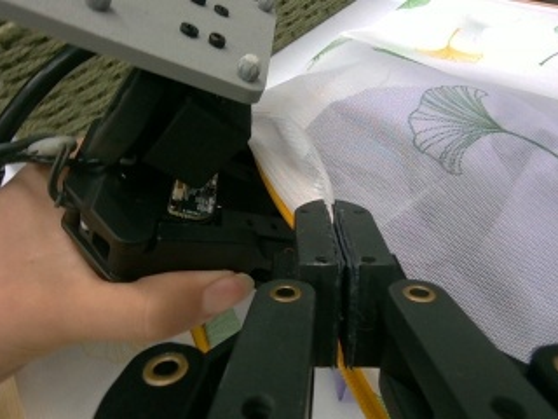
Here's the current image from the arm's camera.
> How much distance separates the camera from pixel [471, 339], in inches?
Depth: 2.2 inches.
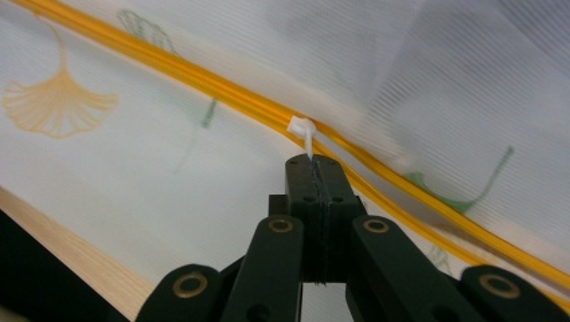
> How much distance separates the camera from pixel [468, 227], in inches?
Depth: 4.3 inches.
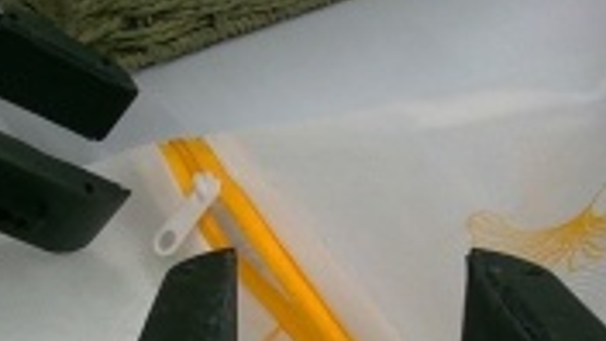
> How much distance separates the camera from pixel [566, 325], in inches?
Depth: 3.2 inches.
